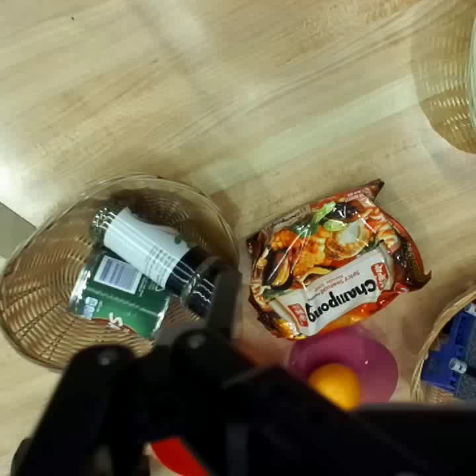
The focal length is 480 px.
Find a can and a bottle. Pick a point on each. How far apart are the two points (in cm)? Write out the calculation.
Can: pixel (116, 296), depth ≈ 39.6 cm
Bottle: pixel (178, 265), depth ≈ 38.1 cm
Gap across the image ≈ 6.0 cm
Depth gap = 39.6 - 38.1 = 1.5 cm
Distance = √(gap across the image² + depth gap²) = √(6.0² + 1.5²) = 6.2 cm
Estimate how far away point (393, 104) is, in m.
0.43
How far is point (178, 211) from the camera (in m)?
0.44
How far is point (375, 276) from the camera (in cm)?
45.2
